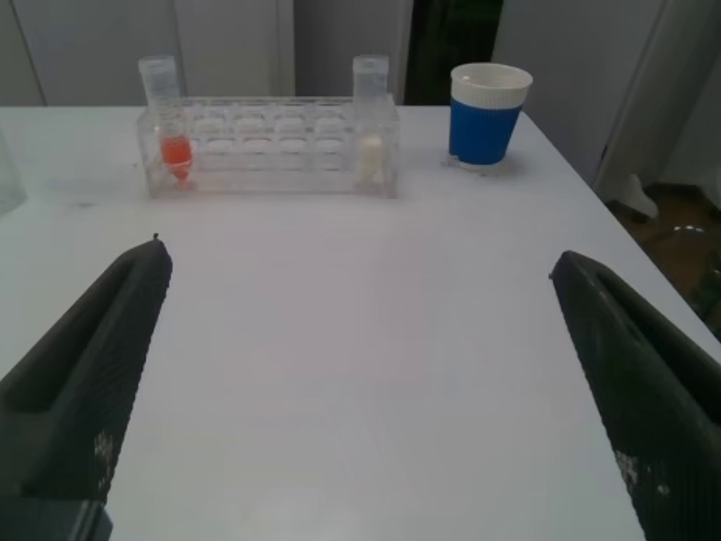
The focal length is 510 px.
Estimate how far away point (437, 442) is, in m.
0.283
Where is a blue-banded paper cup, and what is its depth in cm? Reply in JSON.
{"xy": [490, 86], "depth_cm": 50.9}
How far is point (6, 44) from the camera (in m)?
1.278
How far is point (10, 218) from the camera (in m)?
0.460
